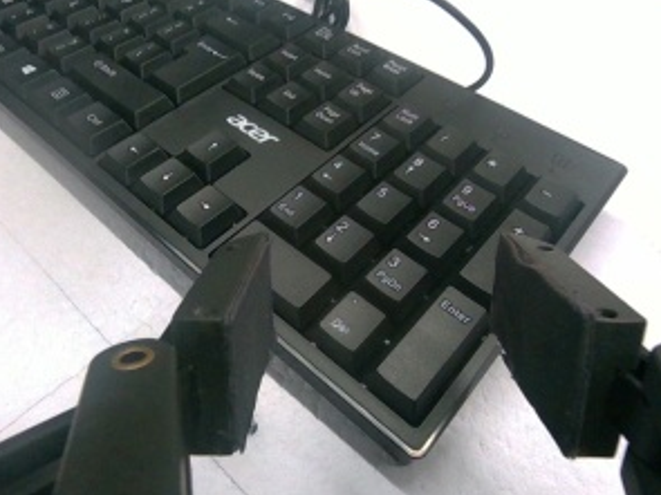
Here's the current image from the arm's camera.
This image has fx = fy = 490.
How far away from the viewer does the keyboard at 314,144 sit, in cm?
That's 17.5 centimetres.
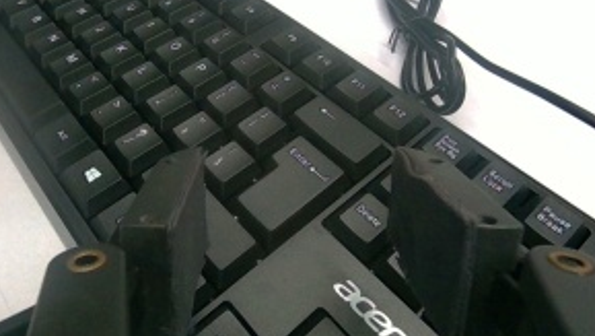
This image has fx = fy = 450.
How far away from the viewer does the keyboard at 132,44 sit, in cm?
That's 19.4 centimetres.
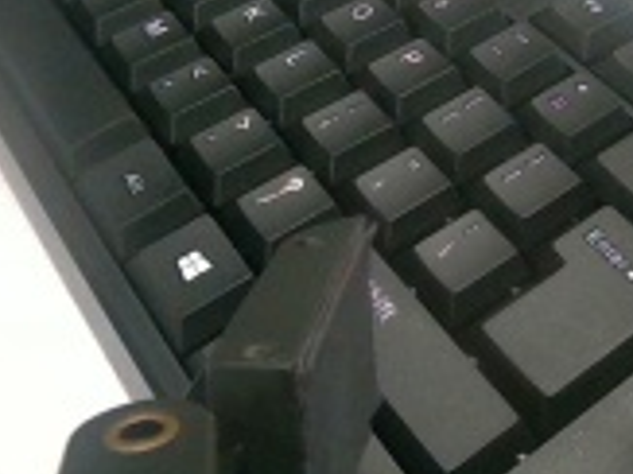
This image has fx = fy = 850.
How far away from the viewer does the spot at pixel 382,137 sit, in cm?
That's 16.2 centimetres.
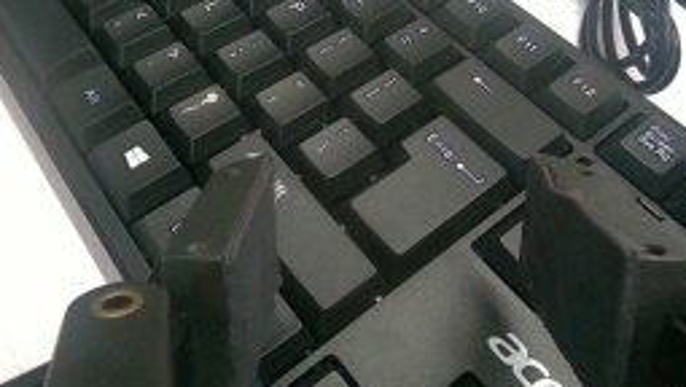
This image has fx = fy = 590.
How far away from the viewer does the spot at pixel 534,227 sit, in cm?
That's 9.3 centimetres.
